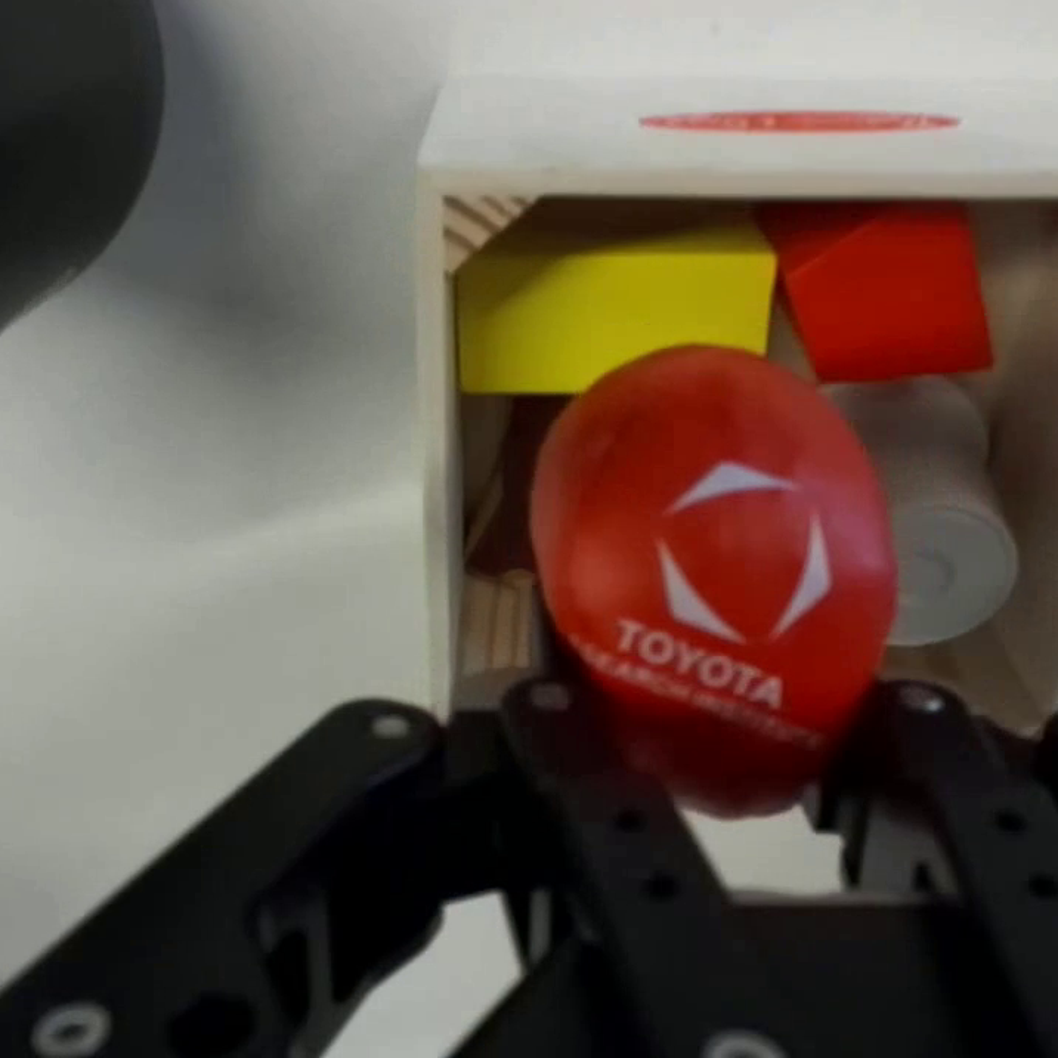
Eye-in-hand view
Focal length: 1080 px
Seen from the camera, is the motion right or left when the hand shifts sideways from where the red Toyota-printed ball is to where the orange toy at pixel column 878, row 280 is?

Right.

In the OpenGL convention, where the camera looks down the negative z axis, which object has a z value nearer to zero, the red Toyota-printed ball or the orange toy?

The red Toyota-printed ball.

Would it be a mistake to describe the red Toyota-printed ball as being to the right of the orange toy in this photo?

Yes.

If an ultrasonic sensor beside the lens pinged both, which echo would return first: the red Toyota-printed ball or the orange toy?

The red Toyota-printed ball.

